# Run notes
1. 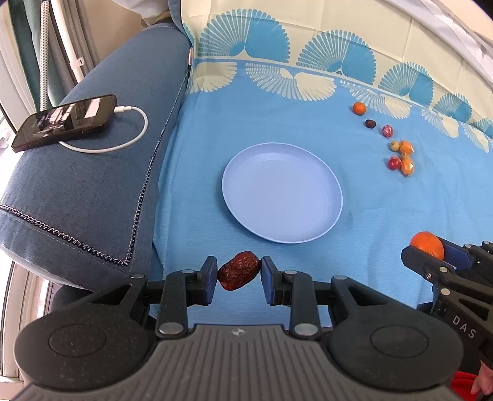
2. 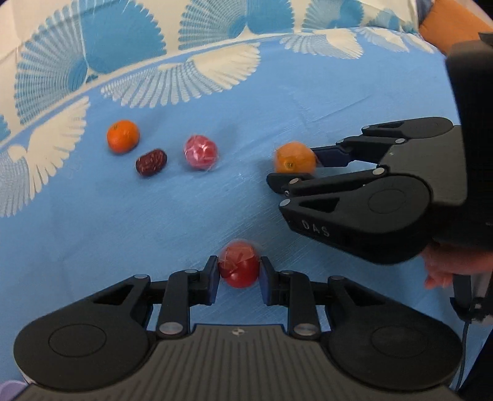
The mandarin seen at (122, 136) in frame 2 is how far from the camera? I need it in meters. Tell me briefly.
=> Close to 0.216 metres.
